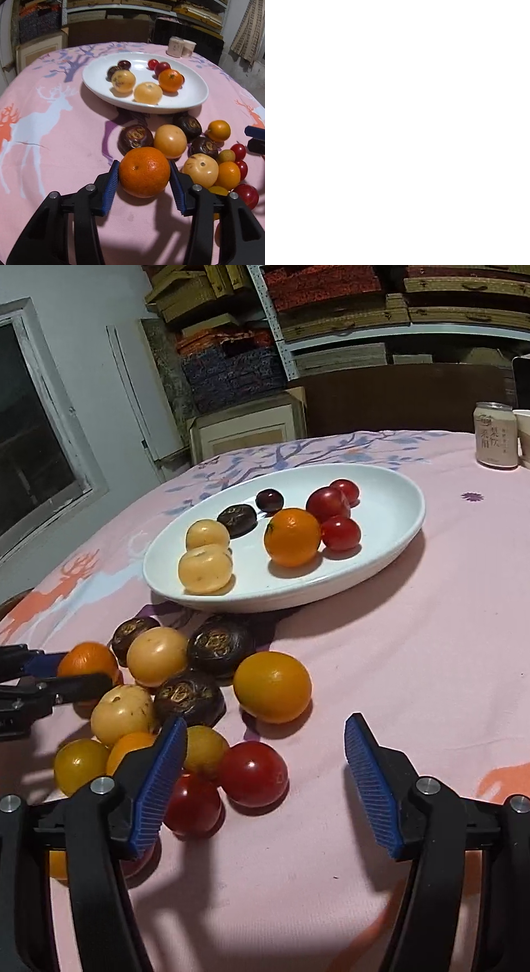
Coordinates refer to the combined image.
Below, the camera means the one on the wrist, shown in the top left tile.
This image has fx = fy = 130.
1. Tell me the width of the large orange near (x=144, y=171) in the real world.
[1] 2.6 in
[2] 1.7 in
2
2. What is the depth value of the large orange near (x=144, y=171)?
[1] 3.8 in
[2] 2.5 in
1
